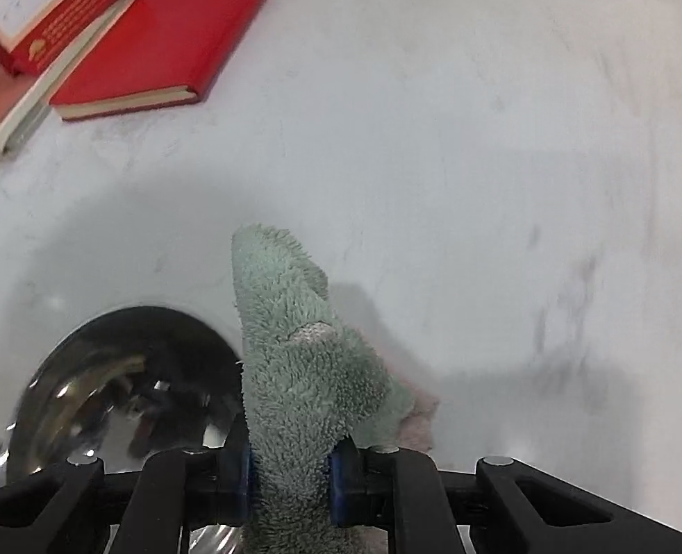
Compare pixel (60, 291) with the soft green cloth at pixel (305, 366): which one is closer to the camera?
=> The soft green cloth at pixel (305, 366).
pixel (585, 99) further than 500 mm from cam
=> No.
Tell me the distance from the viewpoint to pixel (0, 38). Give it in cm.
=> 40.8 cm.
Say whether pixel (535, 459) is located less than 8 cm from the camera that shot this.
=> No.
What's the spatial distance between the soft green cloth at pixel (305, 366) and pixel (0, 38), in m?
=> 0.521 m.
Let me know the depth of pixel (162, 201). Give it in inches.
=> 12.9 in.
